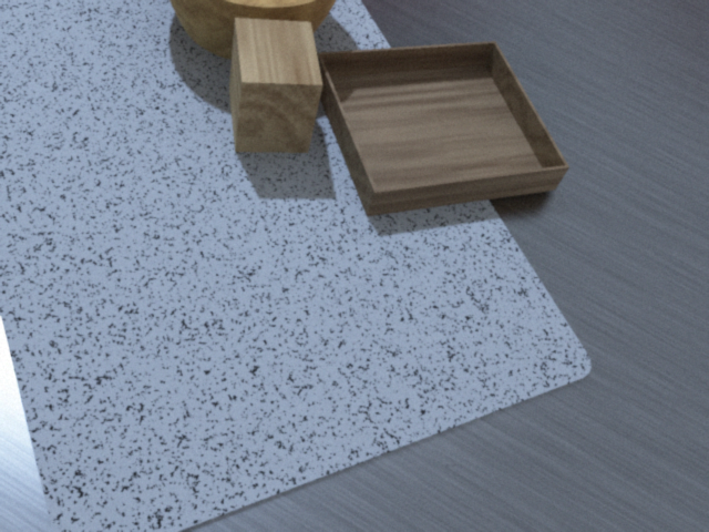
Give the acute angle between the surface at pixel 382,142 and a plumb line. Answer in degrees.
90 degrees
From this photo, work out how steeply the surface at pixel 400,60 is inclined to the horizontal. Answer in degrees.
90 degrees
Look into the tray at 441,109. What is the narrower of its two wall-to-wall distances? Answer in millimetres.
93 millimetres
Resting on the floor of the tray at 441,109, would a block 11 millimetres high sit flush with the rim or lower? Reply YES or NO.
YES
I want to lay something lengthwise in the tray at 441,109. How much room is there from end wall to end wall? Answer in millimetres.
105 millimetres
